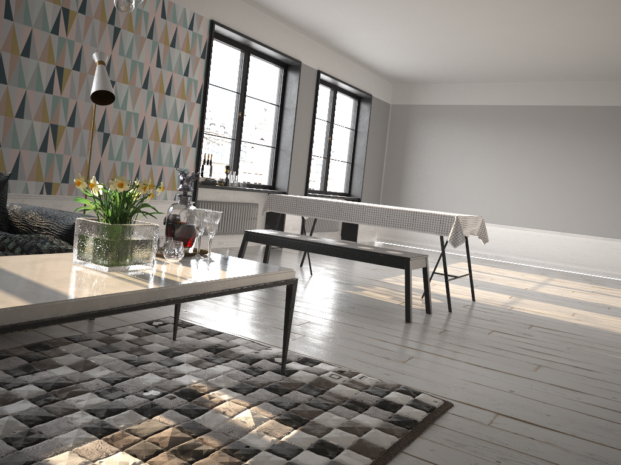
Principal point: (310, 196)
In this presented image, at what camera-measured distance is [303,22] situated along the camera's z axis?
272 inches

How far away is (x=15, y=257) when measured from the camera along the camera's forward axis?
6.64ft

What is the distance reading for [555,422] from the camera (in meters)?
2.27

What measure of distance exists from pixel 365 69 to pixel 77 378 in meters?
7.84

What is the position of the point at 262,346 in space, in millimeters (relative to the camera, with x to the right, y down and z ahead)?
(-257, 801, 2859)

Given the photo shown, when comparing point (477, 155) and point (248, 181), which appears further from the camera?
point (248, 181)

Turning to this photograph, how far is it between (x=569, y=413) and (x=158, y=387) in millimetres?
1803

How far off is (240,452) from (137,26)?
175 inches

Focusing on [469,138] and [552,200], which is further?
[469,138]

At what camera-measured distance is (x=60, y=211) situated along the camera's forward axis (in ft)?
10.5

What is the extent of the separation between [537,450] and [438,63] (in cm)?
706

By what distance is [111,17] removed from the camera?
4879 mm

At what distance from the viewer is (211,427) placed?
1875mm

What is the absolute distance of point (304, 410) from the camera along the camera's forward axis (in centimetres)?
207

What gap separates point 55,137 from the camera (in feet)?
14.9

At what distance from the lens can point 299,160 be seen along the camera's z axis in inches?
305

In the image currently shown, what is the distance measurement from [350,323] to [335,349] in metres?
0.66

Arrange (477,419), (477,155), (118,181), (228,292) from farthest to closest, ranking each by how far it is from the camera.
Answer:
(477,155) > (477,419) > (228,292) > (118,181)

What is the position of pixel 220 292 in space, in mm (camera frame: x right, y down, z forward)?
(-335, 359, 1996)

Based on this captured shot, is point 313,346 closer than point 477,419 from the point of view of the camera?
No

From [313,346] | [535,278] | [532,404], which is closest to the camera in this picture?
[532,404]

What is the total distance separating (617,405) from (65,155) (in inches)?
171

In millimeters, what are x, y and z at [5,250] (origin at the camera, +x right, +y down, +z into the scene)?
(-1512, 270, 2656)
